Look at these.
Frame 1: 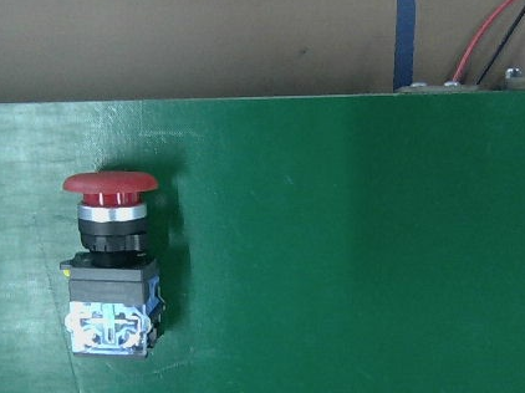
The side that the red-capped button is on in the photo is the left.
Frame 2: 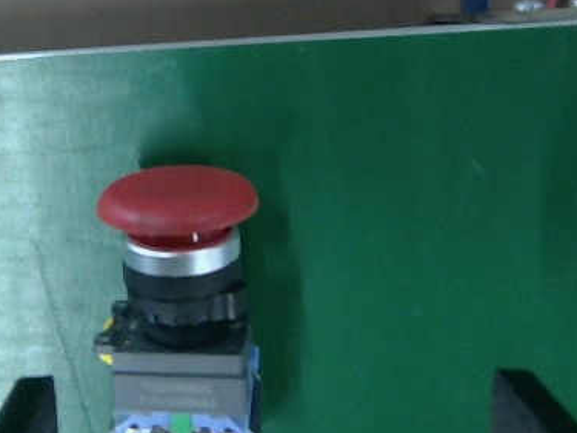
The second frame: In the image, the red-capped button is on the left.
